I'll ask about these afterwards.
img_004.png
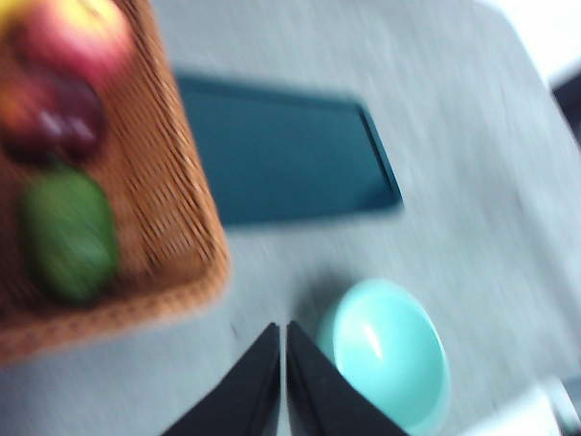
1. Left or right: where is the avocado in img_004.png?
left
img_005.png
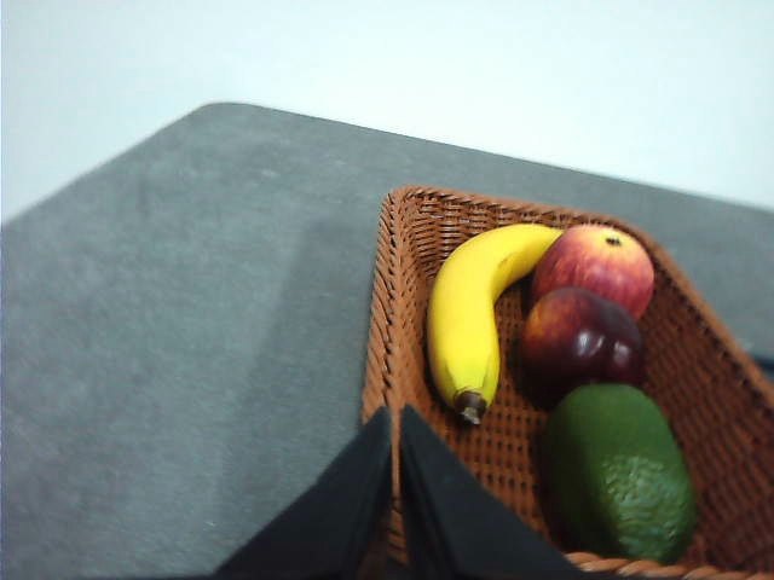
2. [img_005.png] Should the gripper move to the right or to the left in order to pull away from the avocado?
left
